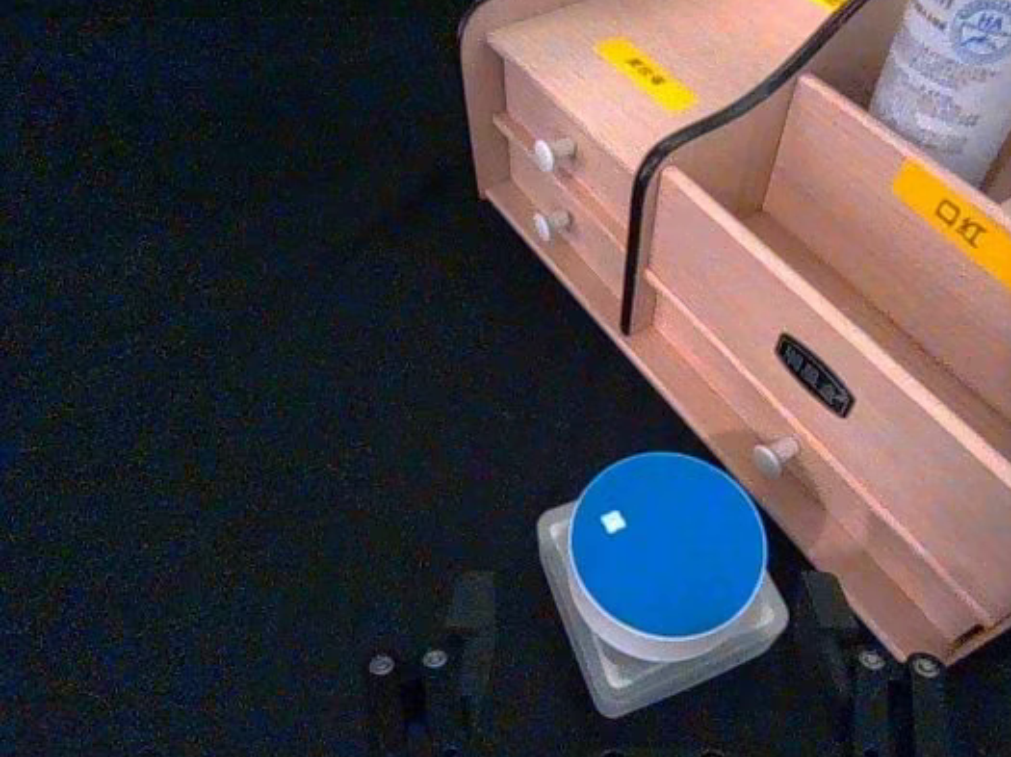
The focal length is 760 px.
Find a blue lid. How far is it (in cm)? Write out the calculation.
Position in the image: (665, 534)
Opposite edges: (573, 514), (762, 577)
Span in pixels = sqrt((762 - 573)^2 + (577 - 514)^2) = 199 px
Physical span ≈ 5.3 cm
Distance = focal length * physical span / span in pixels = 760 * 5.3 / 199 = 20.2 cm
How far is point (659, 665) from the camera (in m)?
0.20
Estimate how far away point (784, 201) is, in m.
0.29
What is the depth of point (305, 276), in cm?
32.3
